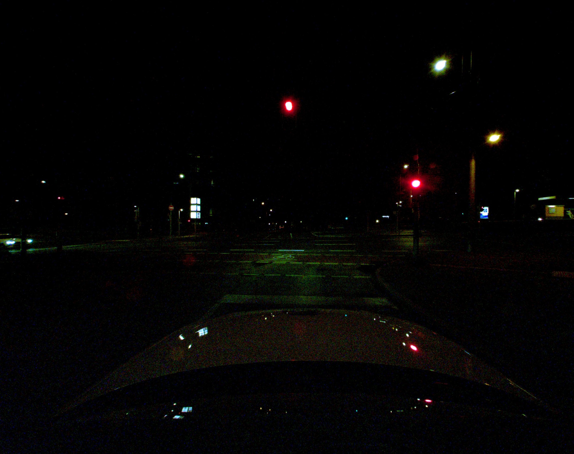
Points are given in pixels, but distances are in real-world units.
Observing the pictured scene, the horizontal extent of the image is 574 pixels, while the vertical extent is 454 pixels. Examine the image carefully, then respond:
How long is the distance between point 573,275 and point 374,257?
5851 mm

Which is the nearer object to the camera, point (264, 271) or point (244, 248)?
point (264, 271)

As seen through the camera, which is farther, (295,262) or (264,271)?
(295,262)

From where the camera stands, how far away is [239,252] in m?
12.8

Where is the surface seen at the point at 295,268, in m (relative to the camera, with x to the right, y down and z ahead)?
(0.30, 1.43, 7.90)

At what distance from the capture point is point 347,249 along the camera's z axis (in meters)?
13.7

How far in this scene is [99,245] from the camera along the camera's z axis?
897 inches

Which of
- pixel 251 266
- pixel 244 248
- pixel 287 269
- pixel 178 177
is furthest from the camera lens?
pixel 178 177

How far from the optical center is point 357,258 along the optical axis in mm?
10245

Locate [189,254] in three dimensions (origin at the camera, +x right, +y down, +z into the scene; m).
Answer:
(-5.04, 1.40, 12.10)

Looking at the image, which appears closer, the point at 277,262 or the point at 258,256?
the point at 277,262

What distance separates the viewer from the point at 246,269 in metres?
7.90

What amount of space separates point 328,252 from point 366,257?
229cm

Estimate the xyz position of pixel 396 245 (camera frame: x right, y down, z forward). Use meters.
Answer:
(7.50, 1.25, 15.33)

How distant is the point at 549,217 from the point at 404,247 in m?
33.4

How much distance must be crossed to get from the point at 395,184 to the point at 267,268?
154 feet

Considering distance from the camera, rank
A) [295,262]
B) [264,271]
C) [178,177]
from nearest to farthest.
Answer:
[264,271] → [295,262] → [178,177]

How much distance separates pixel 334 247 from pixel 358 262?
568 cm

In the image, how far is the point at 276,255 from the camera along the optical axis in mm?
11223

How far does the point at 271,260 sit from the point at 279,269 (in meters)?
1.97

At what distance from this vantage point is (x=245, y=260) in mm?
9684

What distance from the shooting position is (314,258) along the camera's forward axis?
1043 cm

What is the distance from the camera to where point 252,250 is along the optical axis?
1362 cm
